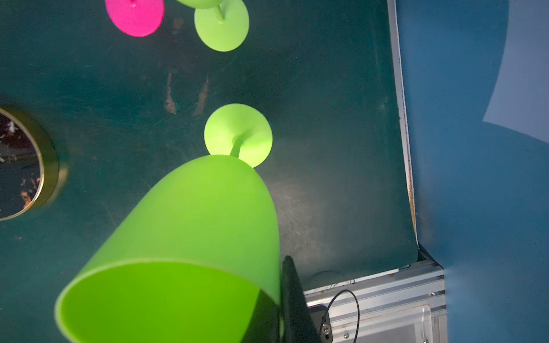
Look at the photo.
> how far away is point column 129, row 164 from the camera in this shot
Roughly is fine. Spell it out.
twenty-nine centimetres
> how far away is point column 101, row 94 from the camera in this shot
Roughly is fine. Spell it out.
twenty-seven centimetres
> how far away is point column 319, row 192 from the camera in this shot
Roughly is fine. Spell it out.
thirty-two centimetres
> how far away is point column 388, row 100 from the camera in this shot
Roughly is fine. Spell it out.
twenty-nine centimetres
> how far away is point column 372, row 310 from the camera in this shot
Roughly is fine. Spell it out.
thirty-seven centimetres
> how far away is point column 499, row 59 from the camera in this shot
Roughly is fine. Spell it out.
twenty-one centimetres
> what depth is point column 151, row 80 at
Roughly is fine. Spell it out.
twenty-seven centimetres
